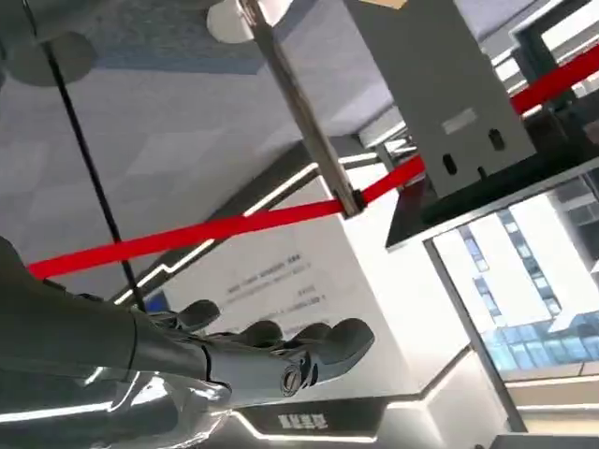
Euclidean point (x=36, y=216)–point (x=224, y=203) (metres): 1.80
depth to point (x=116, y=82) (metres): 1.65
distance camera to point (x=36, y=216) (metres): 2.45
closer: point (x=413, y=186) or point (x=46, y=194): point (x=413, y=186)
estimated 3D distance, point (x=180, y=204) to point (x=46, y=194) (metres): 1.28
